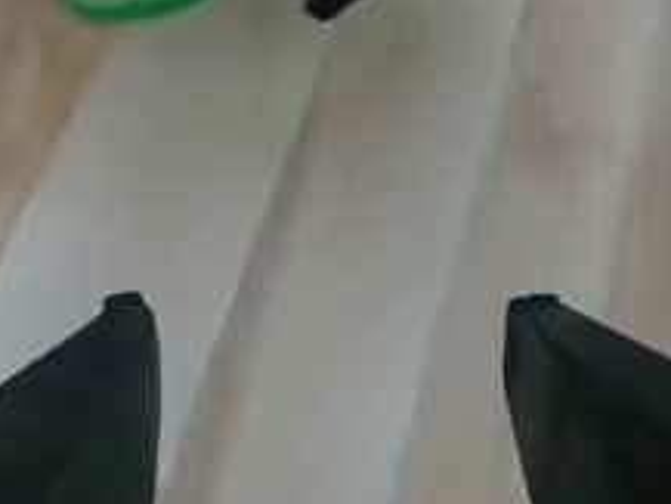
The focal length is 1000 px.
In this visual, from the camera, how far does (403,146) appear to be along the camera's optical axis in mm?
229

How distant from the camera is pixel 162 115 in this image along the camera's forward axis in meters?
0.198

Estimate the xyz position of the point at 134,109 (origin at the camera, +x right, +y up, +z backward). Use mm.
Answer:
(-40, 28, -195)

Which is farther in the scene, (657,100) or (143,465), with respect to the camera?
(657,100)

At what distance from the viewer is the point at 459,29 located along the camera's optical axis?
247 mm

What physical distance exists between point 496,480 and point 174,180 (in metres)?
0.095

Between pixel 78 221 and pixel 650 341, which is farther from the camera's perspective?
pixel 650 341

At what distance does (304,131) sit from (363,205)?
0.021 metres

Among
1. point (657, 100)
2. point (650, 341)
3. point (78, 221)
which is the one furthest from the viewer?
point (657, 100)

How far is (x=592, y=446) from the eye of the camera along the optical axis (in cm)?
8.9

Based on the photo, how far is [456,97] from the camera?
24.2cm

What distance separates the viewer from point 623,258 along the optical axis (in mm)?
259

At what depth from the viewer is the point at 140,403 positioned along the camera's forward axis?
91 mm

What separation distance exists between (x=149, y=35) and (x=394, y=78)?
0.200 ft

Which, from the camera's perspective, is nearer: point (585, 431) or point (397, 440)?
point (585, 431)

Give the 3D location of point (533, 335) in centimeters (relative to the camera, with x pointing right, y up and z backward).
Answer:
(1.9, -0.8, -10.1)

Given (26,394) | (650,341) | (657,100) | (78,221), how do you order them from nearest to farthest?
1. (26,394)
2. (78,221)
3. (650,341)
4. (657,100)

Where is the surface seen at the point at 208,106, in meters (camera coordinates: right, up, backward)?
(-0.026, 0.030, -0.204)

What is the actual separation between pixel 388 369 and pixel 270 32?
0.077 m

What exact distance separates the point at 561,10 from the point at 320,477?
143 mm

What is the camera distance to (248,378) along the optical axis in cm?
19.6

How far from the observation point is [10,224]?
0.177 m

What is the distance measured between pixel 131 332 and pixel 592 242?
0.590 feet
